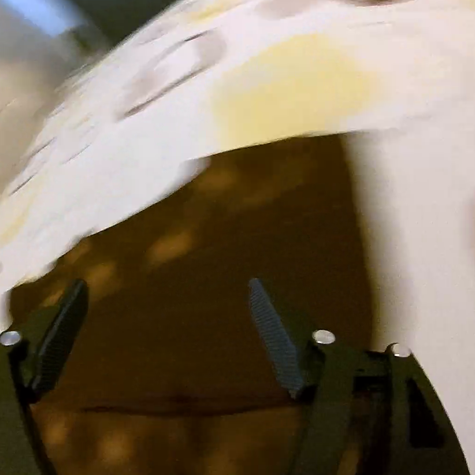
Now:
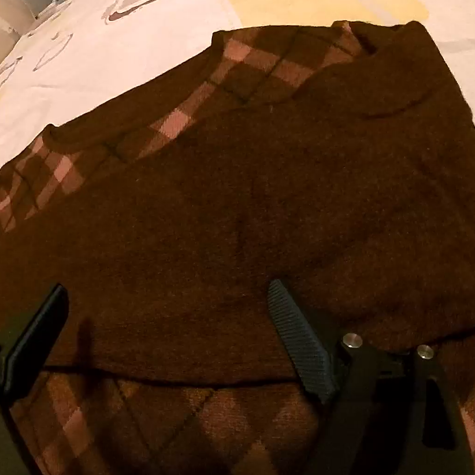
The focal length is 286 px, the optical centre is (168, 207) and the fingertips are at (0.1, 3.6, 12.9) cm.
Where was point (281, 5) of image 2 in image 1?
[262, 105]
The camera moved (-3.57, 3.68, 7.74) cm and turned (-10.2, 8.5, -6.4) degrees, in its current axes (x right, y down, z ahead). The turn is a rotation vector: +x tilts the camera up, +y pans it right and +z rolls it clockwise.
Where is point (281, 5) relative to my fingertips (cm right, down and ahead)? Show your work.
In image 1: (262, 105)
Lens distortion: too large to triangulate
Depth by eye ≈ 19.6 cm
Right of the camera ≈ 10.4 cm
Down from the camera ≈ -18.4 cm
From the fingertips = (right, down, depth) − fingertips = (10.4, -18.4, 19.6) − (0.1, 3.6, 12.9) = (10.3, -22.0, 6.7) cm
Would the fingertips close on that exact spot? no
